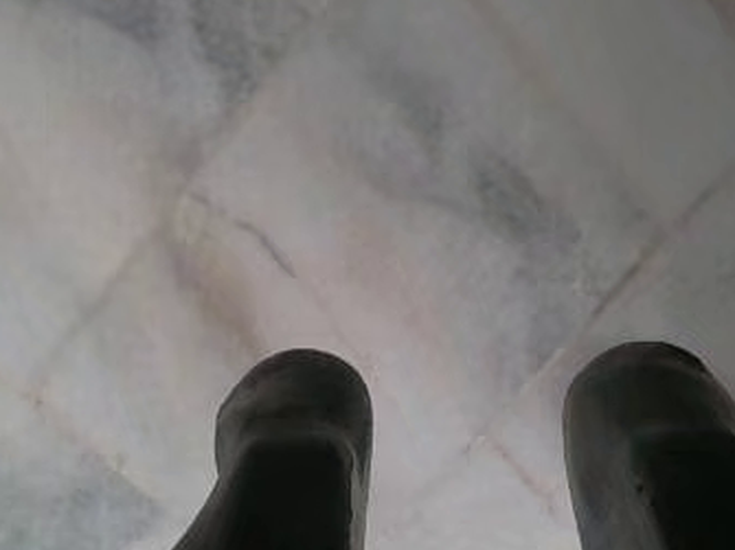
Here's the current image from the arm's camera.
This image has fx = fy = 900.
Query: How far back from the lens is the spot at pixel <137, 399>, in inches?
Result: I'd say 25 inches.
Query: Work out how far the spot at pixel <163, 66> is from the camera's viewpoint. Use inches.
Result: The depth is 25 inches.
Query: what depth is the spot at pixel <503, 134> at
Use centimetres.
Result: I'd say 60 centimetres.
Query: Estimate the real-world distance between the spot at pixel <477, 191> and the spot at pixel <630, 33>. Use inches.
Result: Looks like 6 inches.
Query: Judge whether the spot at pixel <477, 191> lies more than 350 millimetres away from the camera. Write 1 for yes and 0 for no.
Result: 1
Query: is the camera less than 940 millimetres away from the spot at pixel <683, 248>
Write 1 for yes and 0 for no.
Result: 1
